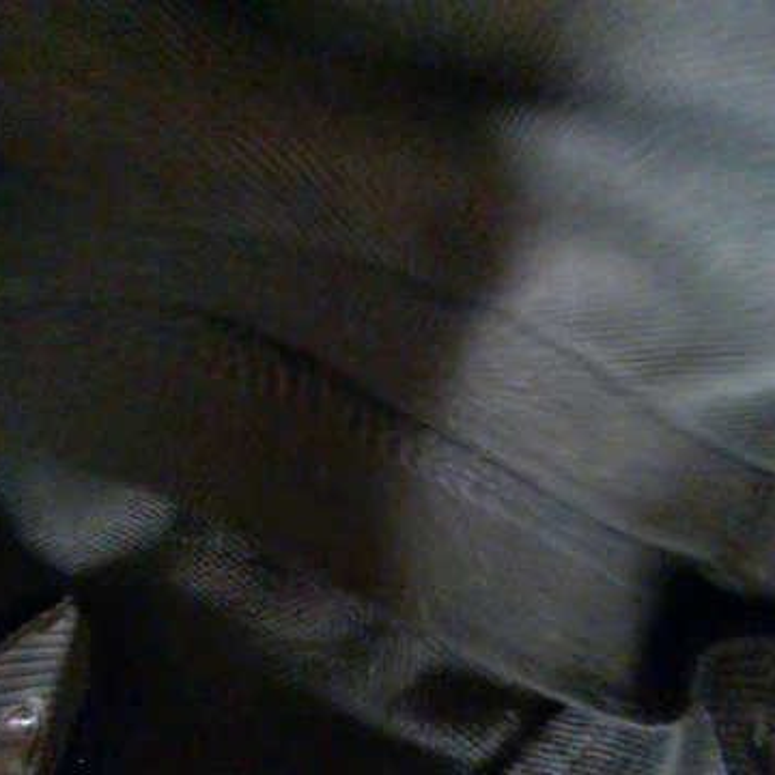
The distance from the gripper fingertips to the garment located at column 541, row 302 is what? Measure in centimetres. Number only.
4.9

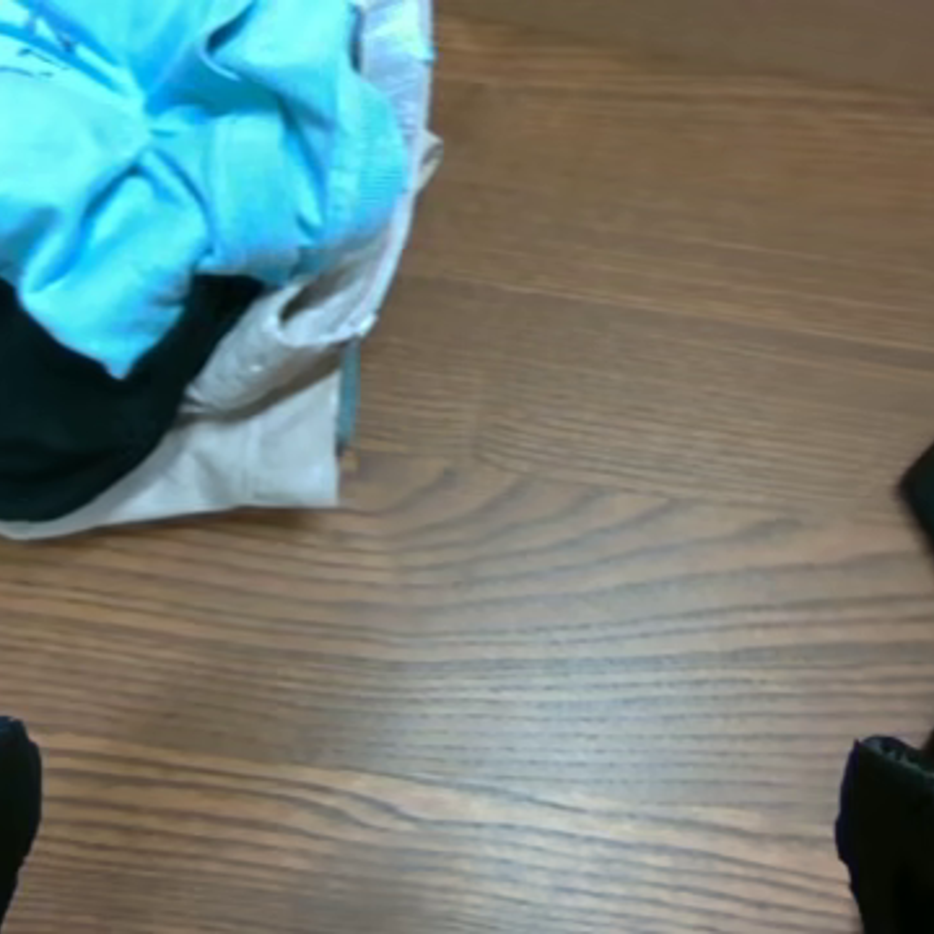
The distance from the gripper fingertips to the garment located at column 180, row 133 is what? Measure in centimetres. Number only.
21.2

